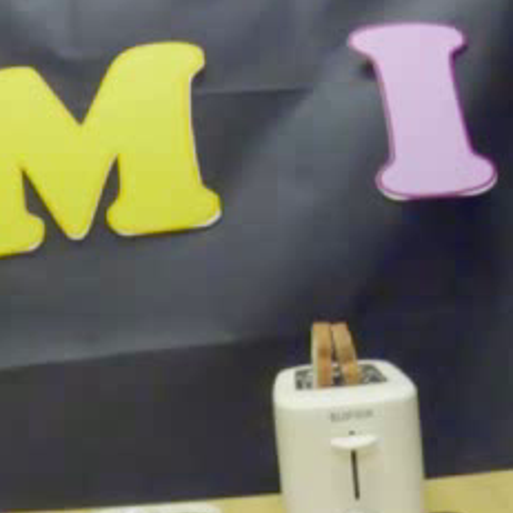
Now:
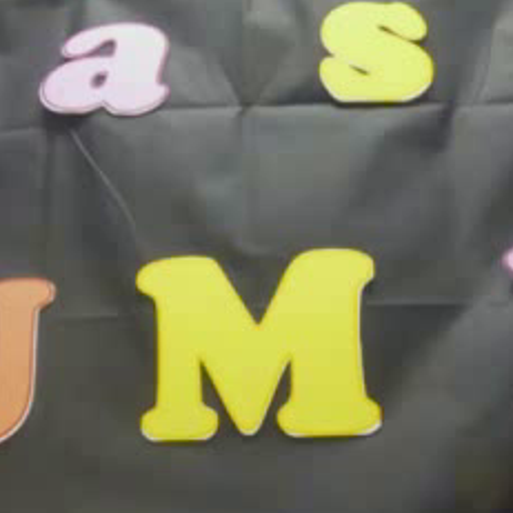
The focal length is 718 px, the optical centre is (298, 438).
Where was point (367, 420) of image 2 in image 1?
[205, 211]
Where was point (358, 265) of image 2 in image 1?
[187, 56]
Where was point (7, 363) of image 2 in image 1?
out of view
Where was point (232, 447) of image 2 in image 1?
[61, 255]
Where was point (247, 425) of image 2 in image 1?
[76, 229]
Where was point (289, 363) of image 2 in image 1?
[116, 159]
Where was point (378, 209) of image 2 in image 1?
[208, 4]
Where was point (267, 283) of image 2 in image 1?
[89, 83]
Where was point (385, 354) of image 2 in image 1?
[221, 142]
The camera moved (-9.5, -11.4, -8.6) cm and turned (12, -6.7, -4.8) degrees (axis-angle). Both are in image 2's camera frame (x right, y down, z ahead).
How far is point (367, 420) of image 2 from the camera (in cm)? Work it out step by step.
In image 1: (205, 211)
Lens distortion: too large to triangulate
Depth ≈ 101.3 cm
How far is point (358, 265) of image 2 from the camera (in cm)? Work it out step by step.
In image 1: (187, 56)
Lens distortion: too large to triangulate
Depth ≈ 102.9 cm
